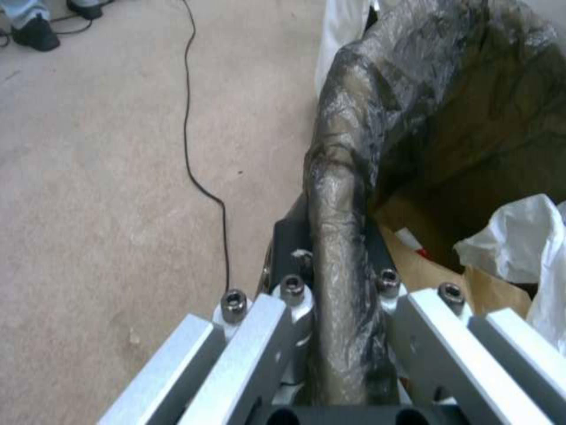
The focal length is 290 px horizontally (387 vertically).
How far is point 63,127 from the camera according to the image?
869mm

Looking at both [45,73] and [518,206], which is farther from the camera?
[45,73]

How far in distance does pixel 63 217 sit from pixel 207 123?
1.371ft

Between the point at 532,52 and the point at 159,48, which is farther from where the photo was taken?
the point at 159,48

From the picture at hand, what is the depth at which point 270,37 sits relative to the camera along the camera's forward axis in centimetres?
123.1

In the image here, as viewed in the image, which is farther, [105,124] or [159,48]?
[159,48]

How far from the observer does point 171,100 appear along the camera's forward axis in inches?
37.81

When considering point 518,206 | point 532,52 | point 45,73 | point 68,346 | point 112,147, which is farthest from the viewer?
point 45,73

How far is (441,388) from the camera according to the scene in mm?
76

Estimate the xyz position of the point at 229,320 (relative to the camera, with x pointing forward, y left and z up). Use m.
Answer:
(0.095, 0.018, -0.026)

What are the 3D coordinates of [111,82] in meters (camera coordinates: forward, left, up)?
(1.016, 0.614, 0.353)

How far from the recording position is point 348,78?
0.123 m

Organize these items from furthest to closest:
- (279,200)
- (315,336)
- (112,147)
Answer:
(112,147)
(279,200)
(315,336)

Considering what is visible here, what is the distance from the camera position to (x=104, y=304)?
1.835 feet

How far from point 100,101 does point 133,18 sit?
560mm

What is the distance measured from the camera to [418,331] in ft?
0.273

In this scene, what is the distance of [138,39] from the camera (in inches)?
47.68

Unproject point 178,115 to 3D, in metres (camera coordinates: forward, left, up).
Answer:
(0.910, 0.333, 0.236)

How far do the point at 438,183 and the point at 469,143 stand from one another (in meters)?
0.031

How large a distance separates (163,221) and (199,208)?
3.41 inches

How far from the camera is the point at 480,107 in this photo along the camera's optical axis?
6.86 inches

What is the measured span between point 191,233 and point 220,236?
0.069 metres

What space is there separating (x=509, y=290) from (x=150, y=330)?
53.8 cm
